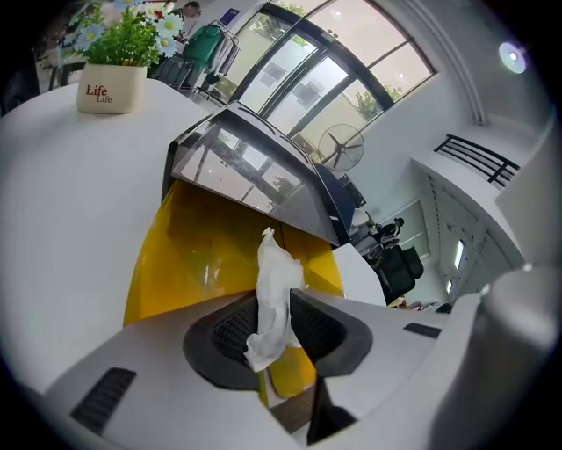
What is the depth value of the spot at (370, 141)? [metres] Reply in plain English.
=> Looking through the camera, the spot at (370, 141) is about 2.17 meters away.
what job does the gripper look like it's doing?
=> it looks like it's putting a crumpled white tissue into an open yellow bin.
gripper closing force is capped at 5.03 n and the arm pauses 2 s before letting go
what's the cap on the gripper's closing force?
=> 5.03 n
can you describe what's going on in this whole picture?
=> a gripper is holding a crumpled white tissue-like piece in front of a yellow container with a shiny dark lid tilted up, all on a white table. there's a flower pot on the table too. behind it is a bright room with tall windows, a big fan, a clothes rack and some black chairs.
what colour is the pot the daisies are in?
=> the pot is a cream or beige colour.
Between the spot at (312, 119) and the spot at (387, 264), which is nearer the lens? Reply in plain English.
=> When the spot at (387, 264) and the spot at (312, 119) are compared by distance to the camera, the closer is the spot at (387, 264).
Estimate how far from the lens the spot at (314, 152) is. [metres] Reply in plain English.
=> The picture puts the spot at (314, 152) at a depth of 2.38 meters.
What's the camera's distance to the raised dark grey lid at (245, 176)? [metres] Reply in plain English.
=> The raised dark grey lid at (245, 176) has a depth from the camera of 0.11 meters.
